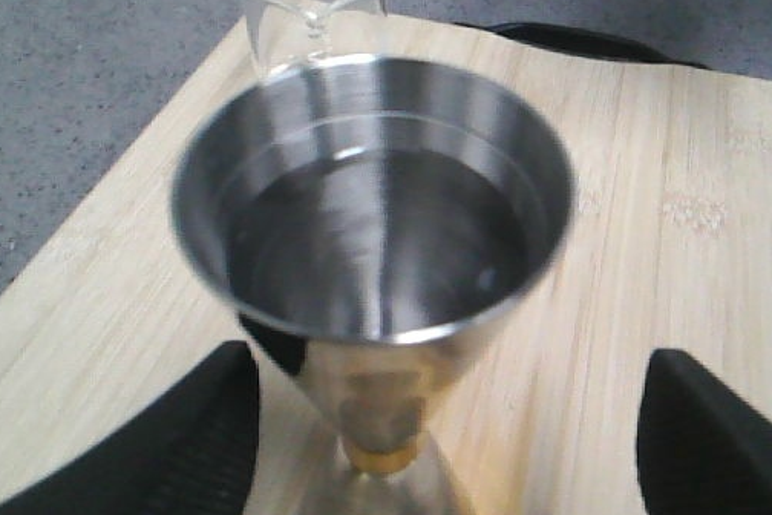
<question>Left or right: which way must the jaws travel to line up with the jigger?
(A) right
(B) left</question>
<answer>(B) left</answer>
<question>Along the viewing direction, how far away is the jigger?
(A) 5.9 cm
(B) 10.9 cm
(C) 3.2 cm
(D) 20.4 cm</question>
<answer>(B) 10.9 cm</answer>
